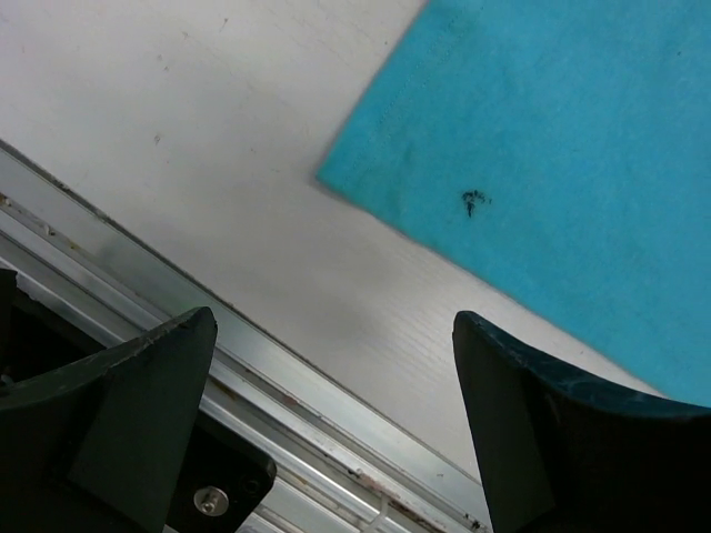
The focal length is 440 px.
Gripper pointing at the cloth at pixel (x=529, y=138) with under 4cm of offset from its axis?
No

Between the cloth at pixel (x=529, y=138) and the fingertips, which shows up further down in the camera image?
The fingertips

